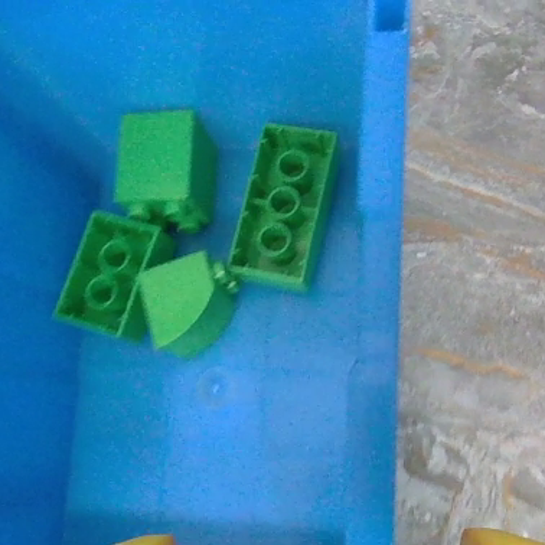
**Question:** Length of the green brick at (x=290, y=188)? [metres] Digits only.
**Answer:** 0.064

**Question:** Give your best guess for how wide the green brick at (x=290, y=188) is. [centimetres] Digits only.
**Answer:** 3.3

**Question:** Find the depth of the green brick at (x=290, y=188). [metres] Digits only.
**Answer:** 0.221

